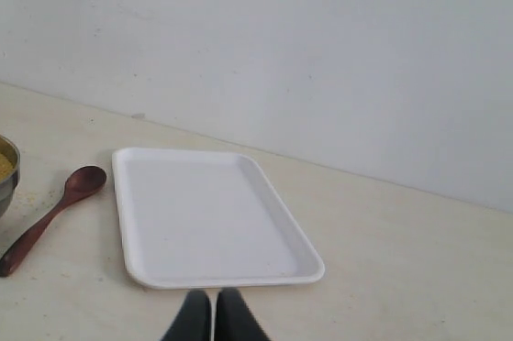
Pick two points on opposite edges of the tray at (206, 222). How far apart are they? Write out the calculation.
Real size ≈ 20.0 cm
Edge pixels: (119, 219), (290, 213)
Size in the image = √((290 - 119)² + (219 - 213)²) = 171 px
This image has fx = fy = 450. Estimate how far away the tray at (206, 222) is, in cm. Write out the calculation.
Depth = focal length · real size / size in the image = 450 · 20.0 / 171 = 52.6 cm
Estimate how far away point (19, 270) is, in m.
0.384
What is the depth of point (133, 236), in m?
0.449
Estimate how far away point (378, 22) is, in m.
0.570
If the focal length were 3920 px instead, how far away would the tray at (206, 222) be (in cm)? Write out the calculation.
Depth = focal length · real size / size in the image = 3920 · 20.0 / 171 = 458.5 cm
